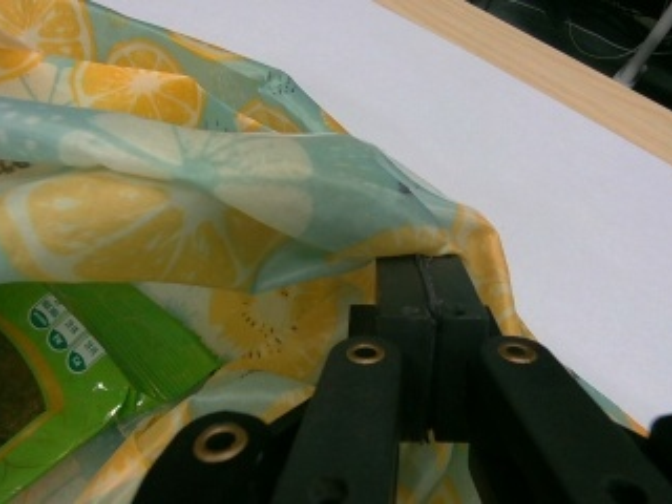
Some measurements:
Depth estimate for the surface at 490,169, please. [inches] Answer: 9.0
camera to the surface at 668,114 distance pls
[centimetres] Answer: 30.5
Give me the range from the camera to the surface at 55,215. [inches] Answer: 3.5
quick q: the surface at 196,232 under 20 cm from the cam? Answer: Yep
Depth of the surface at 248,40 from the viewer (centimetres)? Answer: 26.4
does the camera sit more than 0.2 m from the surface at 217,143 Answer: Nope
